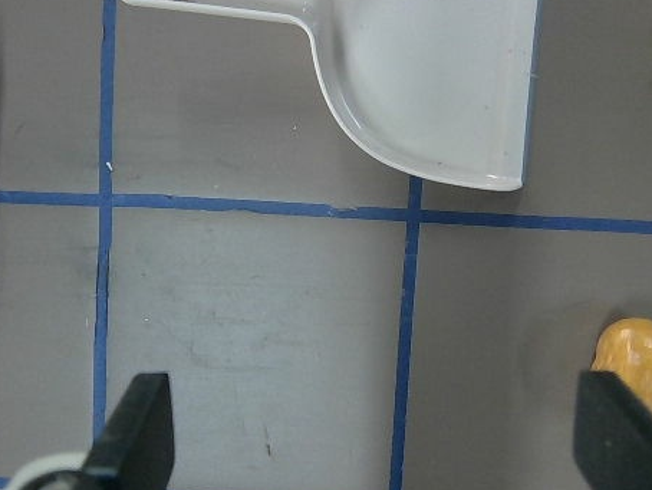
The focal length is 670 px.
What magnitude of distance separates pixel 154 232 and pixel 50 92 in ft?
0.433

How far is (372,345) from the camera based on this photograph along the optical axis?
1.718ft

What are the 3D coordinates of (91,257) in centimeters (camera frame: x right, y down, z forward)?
(-18.3, 1.0, 52.4)

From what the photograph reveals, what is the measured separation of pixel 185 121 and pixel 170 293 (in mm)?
134

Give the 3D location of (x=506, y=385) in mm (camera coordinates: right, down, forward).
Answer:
(140, 109, 524)

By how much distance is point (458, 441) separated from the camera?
0.530 meters

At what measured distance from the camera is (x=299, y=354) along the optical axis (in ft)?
1.727

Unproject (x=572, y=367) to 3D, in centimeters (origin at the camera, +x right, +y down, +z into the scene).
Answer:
(19.0, 9.4, 52.0)

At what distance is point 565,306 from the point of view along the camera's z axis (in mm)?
515

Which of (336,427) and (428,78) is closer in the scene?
(428,78)

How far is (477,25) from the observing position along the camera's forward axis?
49.0 centimetres

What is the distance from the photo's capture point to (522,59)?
1.614 ft

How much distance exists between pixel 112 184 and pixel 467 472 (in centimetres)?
35.6

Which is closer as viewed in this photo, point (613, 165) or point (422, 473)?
point (613, 165)

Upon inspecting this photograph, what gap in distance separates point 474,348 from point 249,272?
0.602 ft

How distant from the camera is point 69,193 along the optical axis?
519mm

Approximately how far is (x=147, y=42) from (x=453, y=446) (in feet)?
1.279

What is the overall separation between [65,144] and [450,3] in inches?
12.17

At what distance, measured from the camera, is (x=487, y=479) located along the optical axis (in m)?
0.533

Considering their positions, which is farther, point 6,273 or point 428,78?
point 6,273

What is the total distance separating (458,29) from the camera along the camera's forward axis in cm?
49.1
